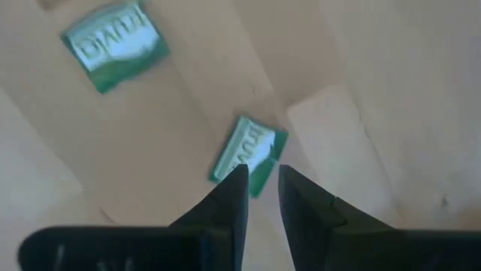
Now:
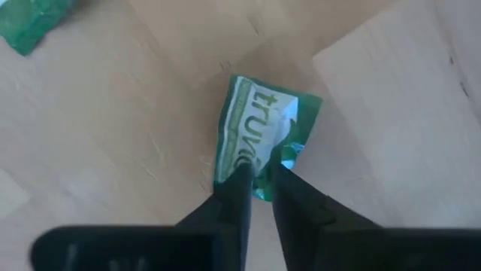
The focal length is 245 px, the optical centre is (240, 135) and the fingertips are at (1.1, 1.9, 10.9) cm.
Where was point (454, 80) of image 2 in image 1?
[361, 129]
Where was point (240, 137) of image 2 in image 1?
[236, 154]
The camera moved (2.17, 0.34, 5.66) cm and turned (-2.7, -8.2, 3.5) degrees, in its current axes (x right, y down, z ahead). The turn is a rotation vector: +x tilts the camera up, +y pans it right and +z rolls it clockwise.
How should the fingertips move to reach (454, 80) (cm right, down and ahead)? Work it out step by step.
Same point in image 1: (361, 129)
Lens distortion: small
Corrected for the turn = (361, 129) rotated by (2.7, 8.2, -3.5) degrees = (408, 107)
Disparity in x = 408 - 454 = -46 px
Pixels from centre = 408 - 240 = 168 px
Depth = (focal length * move right - pixels from centre * move ahead) / disparity = (245 * 2.17 - 168 * 5.66) / (-46) = (531.65 - 950.88) / (-46) = -419.23 / (-46) = 9.1 cm
Right of the camera = (x - centre x) * depth / focal length = (454 - 240) * 9.1 / 245 = 7.9 cm
Down from the camera = (y - centre y) * depth / focal length = (80 - 135) * 9.1 / 245 = -2.0 cm
From the fingertips = (right, down, depth) - fingertips = (7.9, -2.0, 9.1) - (1.1, 1.9, 10.9) = (6.8, -3.9, -1.8) cm
Between the fingers? no
